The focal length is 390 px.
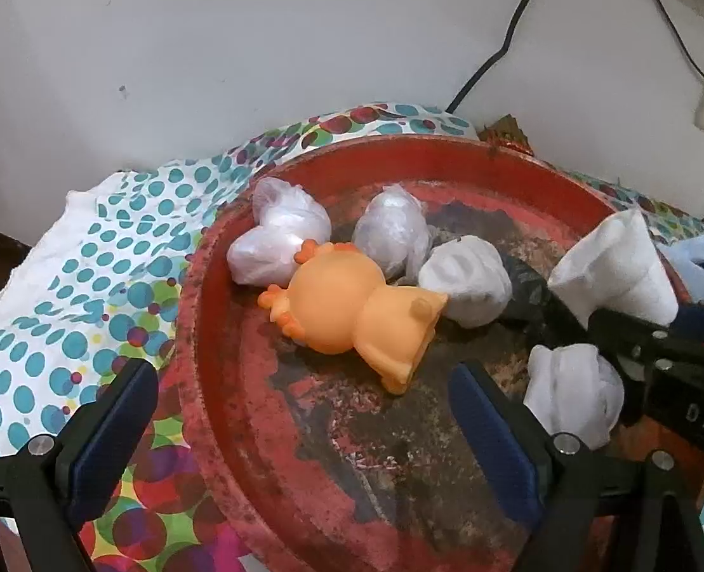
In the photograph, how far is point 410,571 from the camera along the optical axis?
12.9cm

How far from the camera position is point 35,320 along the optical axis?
0.302 meters

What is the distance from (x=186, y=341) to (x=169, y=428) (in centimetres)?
4.7

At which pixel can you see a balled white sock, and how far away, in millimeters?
(467, 284), 181 millimeters

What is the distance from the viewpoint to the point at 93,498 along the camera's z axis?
0.198ft

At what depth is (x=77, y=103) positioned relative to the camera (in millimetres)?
463

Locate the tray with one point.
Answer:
(204,395)

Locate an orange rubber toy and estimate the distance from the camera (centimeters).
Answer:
(356, 319), 16.7 centimeters

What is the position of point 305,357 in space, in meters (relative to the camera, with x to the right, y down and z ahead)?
(-0.023, 0.036, 0.193)

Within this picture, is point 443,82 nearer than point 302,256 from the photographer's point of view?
No

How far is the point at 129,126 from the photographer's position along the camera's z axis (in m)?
0.480

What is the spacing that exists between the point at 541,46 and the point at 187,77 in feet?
1.358

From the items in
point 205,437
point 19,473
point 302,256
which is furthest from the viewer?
point 302,256

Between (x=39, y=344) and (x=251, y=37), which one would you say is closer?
(x=39, y=344)

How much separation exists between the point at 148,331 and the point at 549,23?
0.469 metres

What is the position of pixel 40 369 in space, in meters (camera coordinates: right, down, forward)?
(-0.258, 0.077, 0.247)

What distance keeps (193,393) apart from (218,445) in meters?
0.023

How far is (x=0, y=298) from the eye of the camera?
0.332 m

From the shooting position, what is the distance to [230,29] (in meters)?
0.355

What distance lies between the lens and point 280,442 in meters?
0.162
